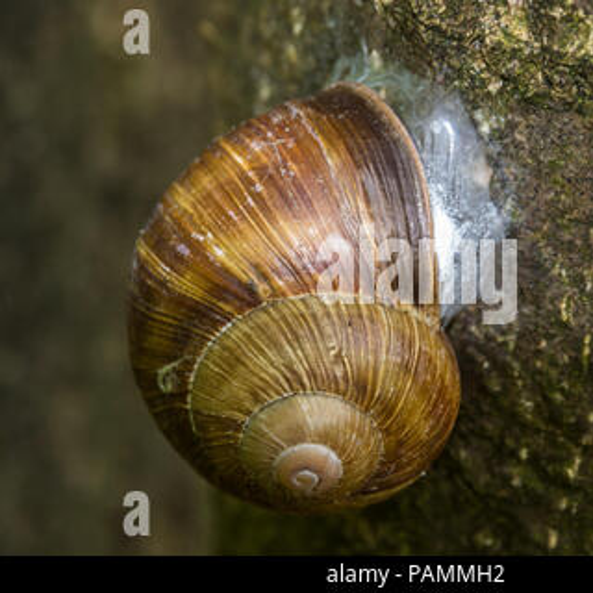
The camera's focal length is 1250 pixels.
**Question:** Checking: how far is the brown striped shell at column 273, row 321 from my camera right now? (Unit: centimeters) Answer in JSON.
**Answer:** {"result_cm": 12}

**Question:** From the camera, how far is the spot at column 378, row 315? (Unit: centimeters) Answer in JSON.
**Answer:** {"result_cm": 12}

**Question:** From this vantage point, how far off is the spot at column 406, row 362? (Unit: centimeters) Answer in JSON.
**Answer:** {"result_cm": 12}

**Question:** From the camera, how far is the spot at column 310, row 199? (Unit: centimeters) Answer in JSON.
**Answer:** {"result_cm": 12}

**Question:** Estimate the distance from the camera to the spot at column 227, row 362. (Unit: centimeters) Answer in JSON.
**Answer:** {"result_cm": 12}

